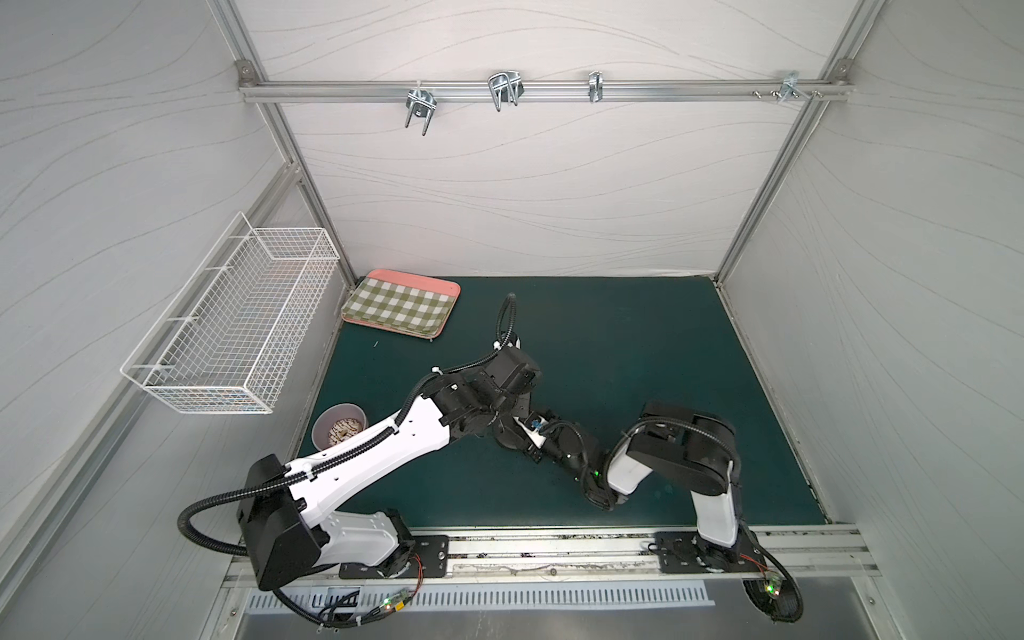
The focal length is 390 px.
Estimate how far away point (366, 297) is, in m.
1.175
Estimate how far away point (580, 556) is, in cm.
76.9
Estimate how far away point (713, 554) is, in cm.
65.4
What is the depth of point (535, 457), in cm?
81.3
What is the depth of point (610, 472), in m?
0.678
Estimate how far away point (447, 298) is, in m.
1.170
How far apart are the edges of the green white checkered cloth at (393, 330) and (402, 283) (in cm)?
15.8
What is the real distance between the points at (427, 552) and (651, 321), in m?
0.819
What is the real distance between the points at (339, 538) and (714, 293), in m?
1.168
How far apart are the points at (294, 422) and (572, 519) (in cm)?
70.5
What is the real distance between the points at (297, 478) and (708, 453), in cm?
48.9
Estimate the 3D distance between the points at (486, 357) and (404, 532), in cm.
36.7
